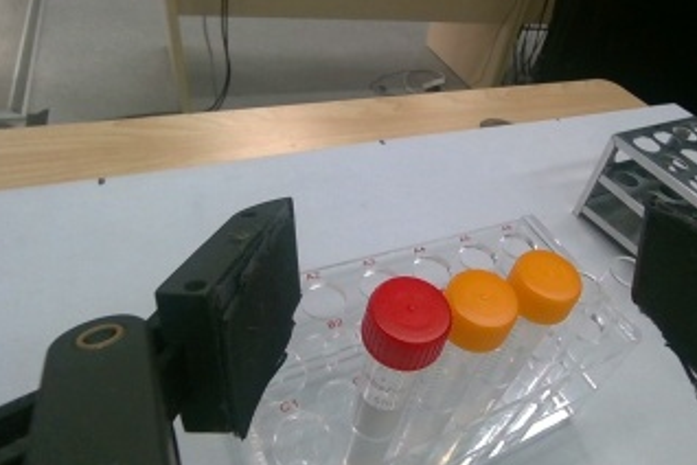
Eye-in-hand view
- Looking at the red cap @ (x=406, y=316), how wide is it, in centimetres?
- Looks like 1.9 centimetres.
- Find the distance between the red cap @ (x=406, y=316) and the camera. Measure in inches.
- Roughly 4.4 inches from the viewpoint.
